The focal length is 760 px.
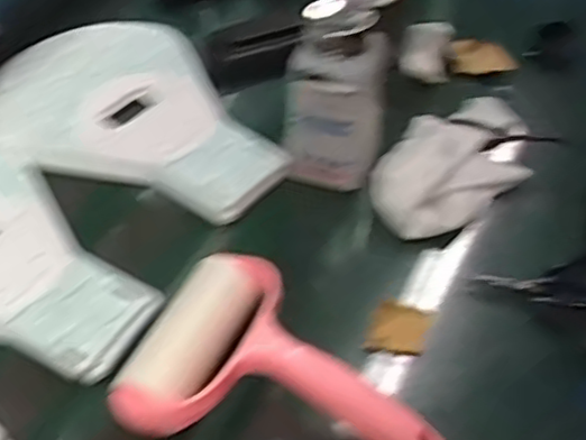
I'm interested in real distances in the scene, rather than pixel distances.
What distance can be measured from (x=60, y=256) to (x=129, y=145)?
0.12m

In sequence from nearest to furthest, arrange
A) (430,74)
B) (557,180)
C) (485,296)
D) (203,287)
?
(203,287), (485,296), (557,180), (430,74)

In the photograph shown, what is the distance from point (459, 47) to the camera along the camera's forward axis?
0.65 metres

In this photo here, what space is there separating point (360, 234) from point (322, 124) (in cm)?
14.1

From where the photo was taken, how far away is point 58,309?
18.17 inches

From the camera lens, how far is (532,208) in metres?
0.54

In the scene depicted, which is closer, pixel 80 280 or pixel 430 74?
pixel 80 280

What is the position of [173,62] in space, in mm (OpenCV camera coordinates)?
(-102, -133, 645)

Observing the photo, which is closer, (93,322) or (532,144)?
(93,322)

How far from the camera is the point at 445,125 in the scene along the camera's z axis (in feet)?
1.93

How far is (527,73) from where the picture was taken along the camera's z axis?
2.076 ft

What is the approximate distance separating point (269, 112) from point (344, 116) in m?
0.07

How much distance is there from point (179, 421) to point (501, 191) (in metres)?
0.29

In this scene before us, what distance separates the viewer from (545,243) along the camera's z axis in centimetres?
52.7

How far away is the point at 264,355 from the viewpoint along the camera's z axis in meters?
0.40

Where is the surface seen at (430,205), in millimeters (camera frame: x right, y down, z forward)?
(94, -9, 525)

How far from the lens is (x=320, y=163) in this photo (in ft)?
1.76

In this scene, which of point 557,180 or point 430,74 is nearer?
point 557,180

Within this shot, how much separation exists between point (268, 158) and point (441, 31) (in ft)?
0.61

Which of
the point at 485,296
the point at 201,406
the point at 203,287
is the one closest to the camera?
the point at 201,406

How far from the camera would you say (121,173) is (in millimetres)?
559

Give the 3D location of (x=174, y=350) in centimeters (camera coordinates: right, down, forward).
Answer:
(-6.6, 7.2, 41.3)

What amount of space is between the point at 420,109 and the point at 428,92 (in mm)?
20
